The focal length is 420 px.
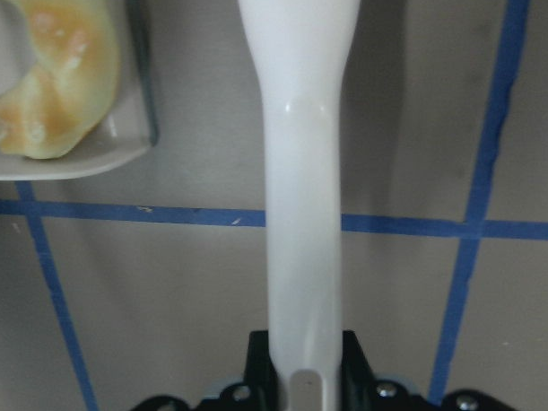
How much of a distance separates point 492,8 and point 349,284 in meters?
0.145

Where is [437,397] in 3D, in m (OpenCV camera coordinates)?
(0.101, 0.119, 0.258)

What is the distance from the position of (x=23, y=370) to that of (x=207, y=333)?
15.2cm

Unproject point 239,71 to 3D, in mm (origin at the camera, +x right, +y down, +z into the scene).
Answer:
(-16, -60, 187)

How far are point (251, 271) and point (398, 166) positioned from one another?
9.8cm

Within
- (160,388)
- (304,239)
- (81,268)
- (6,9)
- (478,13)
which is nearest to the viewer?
(304,239)

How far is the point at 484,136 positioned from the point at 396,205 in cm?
4.9

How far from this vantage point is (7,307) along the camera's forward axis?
0.897 ft

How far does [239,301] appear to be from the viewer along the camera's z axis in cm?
24.6

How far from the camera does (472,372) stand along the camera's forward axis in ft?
0.807

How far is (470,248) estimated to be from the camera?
21.1 cm

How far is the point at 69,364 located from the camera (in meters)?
0.291

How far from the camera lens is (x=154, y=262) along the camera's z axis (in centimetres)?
24.1

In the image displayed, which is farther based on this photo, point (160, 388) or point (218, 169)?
point (160, 388)

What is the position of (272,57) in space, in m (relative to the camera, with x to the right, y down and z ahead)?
(-0.001, -0.047, 0.132)

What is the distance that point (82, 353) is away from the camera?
0.931 ft

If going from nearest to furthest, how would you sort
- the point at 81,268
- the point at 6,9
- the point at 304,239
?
the point at 304,239 → the point at 6,9 → the point at 81,268

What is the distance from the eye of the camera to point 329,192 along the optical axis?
0.134m

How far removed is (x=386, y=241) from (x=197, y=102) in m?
0.117

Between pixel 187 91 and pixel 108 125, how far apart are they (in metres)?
0.044

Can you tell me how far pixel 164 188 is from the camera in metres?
0.219

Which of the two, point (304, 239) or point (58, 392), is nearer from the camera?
point (304, 239)
